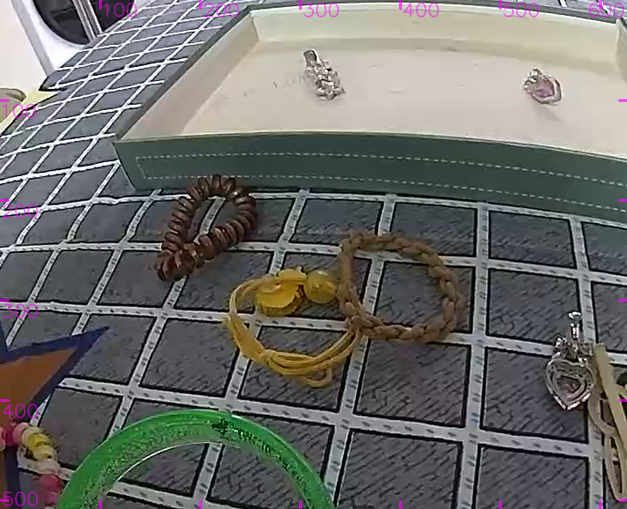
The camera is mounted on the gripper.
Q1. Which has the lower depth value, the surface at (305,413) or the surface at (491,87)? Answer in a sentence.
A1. Between the surface at (491,87) and the surface at (305,413), the nearer to the camera turns out to be the surface at (305,413).

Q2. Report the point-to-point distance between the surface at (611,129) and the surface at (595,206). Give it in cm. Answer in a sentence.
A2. Measured point to point, the surface at (611,129) and the surface at (595,206) are 8.8 centimeters apart.

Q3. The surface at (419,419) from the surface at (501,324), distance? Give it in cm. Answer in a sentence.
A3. The actual distance between the surface at (419,419) and the surface at (501,324) is close to 5.1 centimeters.

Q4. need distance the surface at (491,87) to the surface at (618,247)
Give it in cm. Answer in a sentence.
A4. Going straight from the surface at (491,87) to the surface at (618,247) covers 14.6 centimeters.

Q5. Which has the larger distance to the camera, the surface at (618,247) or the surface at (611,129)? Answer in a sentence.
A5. Between the surface at (618,247) and the surface at (611,129), the object deeper in the scene is the surface at (611,129).

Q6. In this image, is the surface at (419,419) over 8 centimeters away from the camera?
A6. Yes

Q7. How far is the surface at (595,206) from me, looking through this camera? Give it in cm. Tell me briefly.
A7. The surface at (595,206) sits 22.2 centimeters from the camera.

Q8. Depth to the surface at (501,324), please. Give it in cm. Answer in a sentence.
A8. The surface at (501,324) lies at roughly 19.2 centimeters from the camera.

